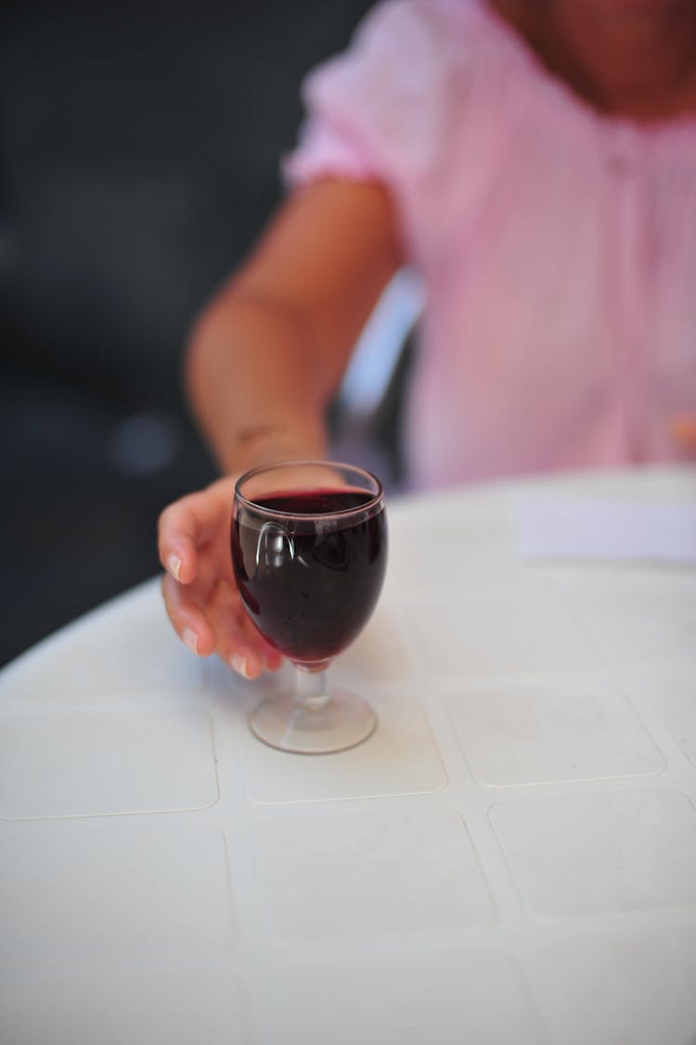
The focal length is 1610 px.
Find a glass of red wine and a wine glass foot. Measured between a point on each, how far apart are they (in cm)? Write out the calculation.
Glass of red wine: at (309, 591), depth ≈ 69.0 cm
Wine glass foot: at (313, 723), depth ≈ 71.7 cm
Gap across the image ≈ 6.0 cm
Depth gap = 71.7 - 69.0 = 2.7 cm
Total distance = √(gap across the image² + depth gap²) = √(6.0² + 2.7²) = 6.6 cm
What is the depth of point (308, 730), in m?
0.713
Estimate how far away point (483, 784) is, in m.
0.680
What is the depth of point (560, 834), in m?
0.654
